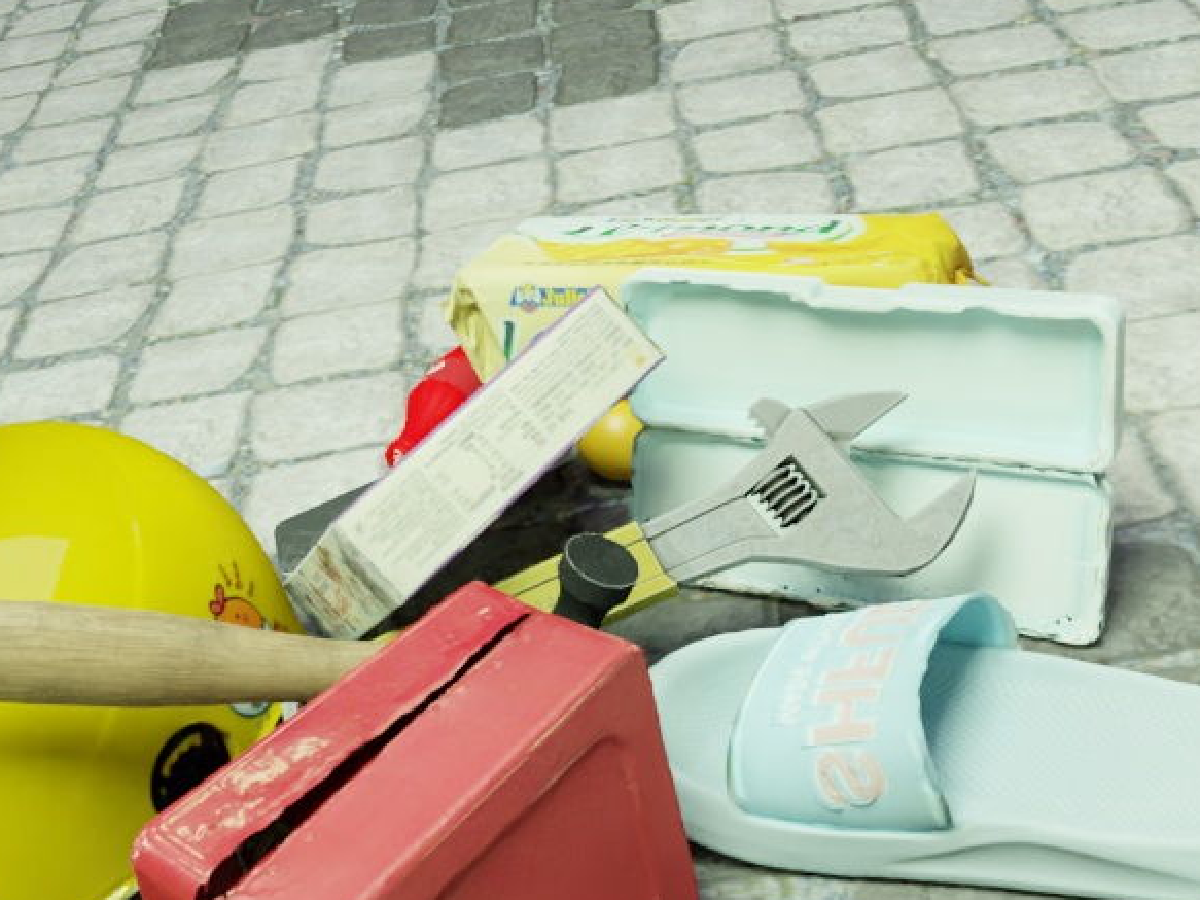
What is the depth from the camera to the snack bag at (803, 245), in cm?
88.4
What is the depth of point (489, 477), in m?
0.737
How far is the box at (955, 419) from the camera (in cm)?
74.0
